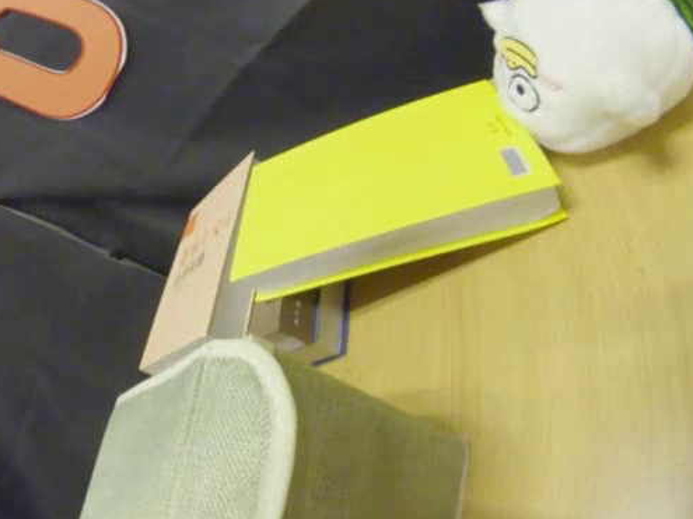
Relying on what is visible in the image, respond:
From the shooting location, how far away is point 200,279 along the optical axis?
441mm

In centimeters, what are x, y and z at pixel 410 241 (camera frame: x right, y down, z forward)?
(4.8, -1.6, 33.1)

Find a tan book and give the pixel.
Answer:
[203, 276]

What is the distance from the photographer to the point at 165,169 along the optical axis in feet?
2.295

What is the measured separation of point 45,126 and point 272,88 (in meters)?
0.394

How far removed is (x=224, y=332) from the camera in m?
0.368

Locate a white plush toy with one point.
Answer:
(594, 59)

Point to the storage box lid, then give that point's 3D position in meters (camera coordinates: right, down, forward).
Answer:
(203, 458), at (-0.050, 0.083, 0.144)

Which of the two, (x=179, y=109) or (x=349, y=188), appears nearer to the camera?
(x=349, y=188)

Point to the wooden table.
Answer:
(622,360)

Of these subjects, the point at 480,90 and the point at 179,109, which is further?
the point at 179,109

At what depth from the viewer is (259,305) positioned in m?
0.391

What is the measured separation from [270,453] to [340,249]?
23.1cm

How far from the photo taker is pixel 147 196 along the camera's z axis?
0.747 metres

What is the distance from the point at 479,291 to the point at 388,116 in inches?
8.65

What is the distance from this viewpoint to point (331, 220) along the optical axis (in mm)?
365

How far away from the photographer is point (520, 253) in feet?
1.064

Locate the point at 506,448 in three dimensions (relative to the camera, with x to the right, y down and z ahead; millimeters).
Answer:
(104, 121, 239)

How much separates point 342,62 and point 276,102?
0.120 meters

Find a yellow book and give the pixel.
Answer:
(391, 186)

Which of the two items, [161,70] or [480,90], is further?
[161,70]

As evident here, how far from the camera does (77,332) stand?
2.504 feet
